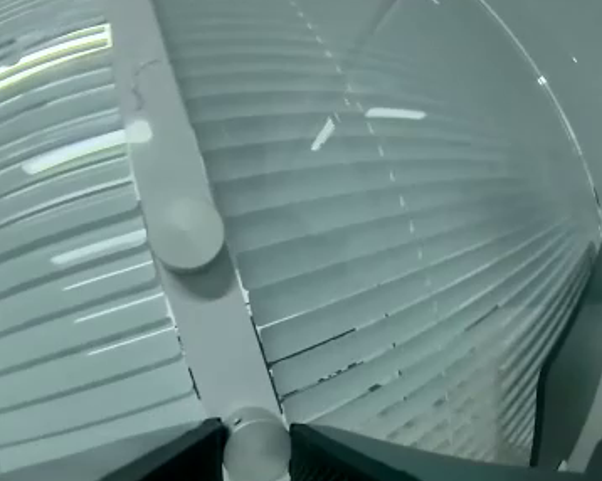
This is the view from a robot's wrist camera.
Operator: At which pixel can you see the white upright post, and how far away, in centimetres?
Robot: x=160, y=108, 13.0cm
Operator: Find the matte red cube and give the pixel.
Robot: not in view
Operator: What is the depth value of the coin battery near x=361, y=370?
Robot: not found
